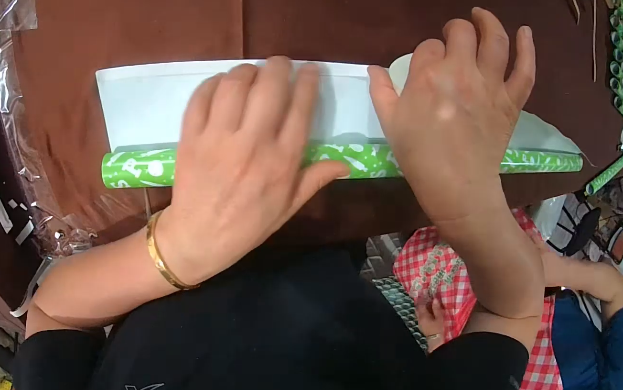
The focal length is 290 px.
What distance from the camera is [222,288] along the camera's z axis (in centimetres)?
25.4

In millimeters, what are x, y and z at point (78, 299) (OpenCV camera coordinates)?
(-184, 89, 170)

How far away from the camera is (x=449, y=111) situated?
0.15m

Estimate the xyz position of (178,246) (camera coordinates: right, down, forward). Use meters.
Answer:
(-0.081, 0.033, 0.167)

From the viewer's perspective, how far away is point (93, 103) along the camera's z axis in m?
0.17

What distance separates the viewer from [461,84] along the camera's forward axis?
14.4 centimetres

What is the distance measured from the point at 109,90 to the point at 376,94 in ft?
0.65

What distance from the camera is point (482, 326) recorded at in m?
0.24

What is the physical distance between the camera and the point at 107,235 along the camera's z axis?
23.5cm

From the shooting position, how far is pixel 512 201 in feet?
1.15

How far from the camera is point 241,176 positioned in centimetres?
15.9

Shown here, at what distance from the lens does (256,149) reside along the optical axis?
16.0cm

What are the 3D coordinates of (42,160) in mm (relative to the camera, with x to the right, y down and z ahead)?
(-236, -29, 176)
